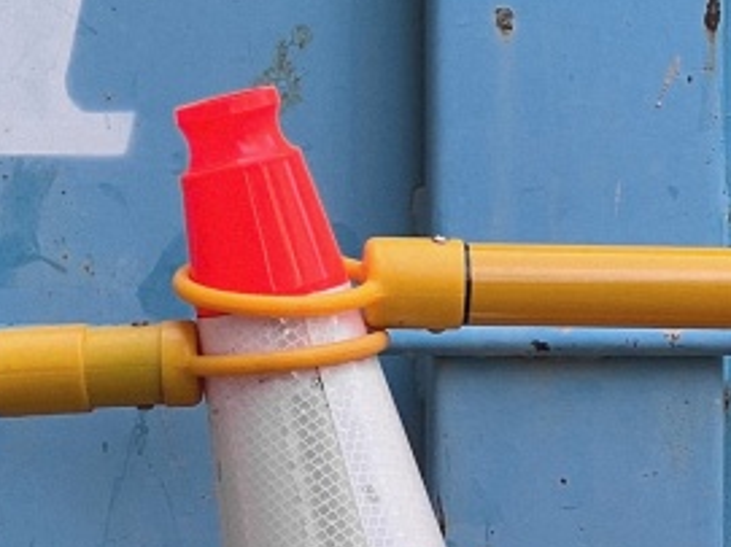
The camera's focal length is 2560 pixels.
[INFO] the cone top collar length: 0.11 m
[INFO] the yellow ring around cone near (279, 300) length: 0.10 m
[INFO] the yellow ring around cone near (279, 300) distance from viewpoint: 1.31 m
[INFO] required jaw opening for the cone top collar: 0.07 m
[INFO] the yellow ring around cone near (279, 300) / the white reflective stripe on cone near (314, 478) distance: 0.09 m
